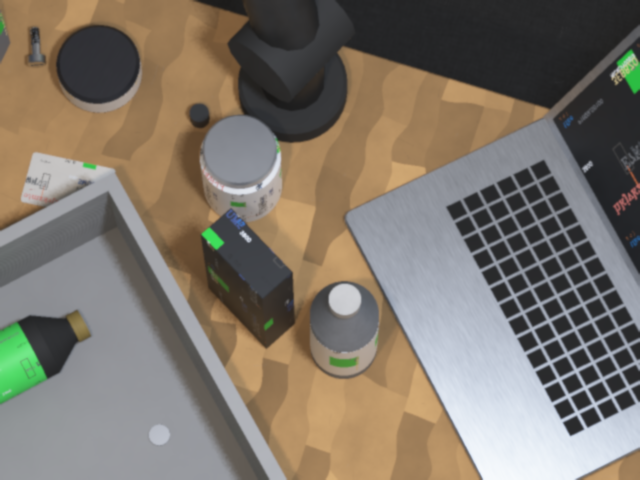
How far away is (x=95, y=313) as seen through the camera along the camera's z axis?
8.856ft

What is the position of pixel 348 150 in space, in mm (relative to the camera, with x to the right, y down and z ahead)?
(29, -91, 2752)

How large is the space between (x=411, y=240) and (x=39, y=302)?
375 millimetres

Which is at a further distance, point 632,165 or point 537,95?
point 537,95

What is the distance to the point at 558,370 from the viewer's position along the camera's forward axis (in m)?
2.672

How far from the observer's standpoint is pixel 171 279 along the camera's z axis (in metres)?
2.588

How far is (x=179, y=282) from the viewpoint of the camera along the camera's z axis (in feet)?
8.897

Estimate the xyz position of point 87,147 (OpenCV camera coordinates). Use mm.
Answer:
(-235, -94, 2753)

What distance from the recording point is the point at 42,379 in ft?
8.673

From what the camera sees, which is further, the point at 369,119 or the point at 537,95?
the point at 537,95

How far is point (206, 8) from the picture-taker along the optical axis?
110.13 inches

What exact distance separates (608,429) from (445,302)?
0.203 metres

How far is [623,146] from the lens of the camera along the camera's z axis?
2671 millimetres

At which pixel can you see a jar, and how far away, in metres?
(241, 167), 2.623 metres

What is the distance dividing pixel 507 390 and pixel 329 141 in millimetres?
315

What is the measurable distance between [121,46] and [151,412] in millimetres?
375

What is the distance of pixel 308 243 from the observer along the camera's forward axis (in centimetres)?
272.3

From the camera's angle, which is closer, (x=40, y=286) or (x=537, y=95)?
(x=40, y=286)

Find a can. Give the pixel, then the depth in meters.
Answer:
(99,68), 2.741 meters
